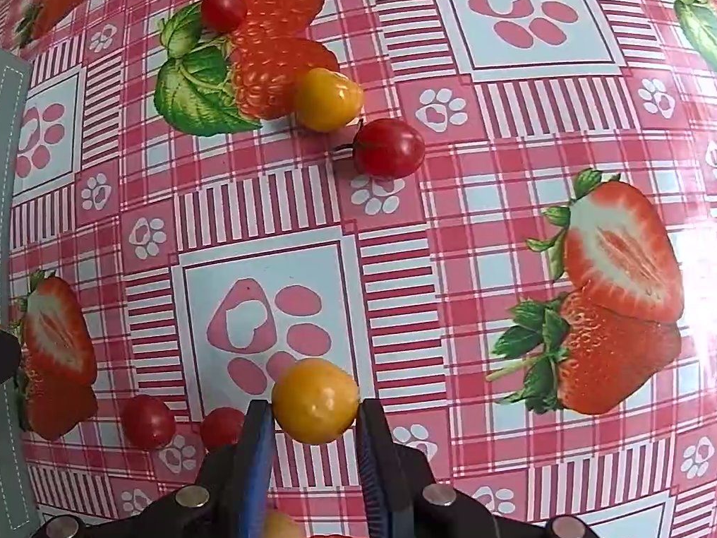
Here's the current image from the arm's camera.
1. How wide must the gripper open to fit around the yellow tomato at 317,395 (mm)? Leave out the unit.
23
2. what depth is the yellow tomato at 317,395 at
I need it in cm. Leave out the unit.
11.3
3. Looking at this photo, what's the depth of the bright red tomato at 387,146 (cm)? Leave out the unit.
13.5
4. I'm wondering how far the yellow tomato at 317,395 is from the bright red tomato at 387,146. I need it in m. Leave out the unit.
0.083
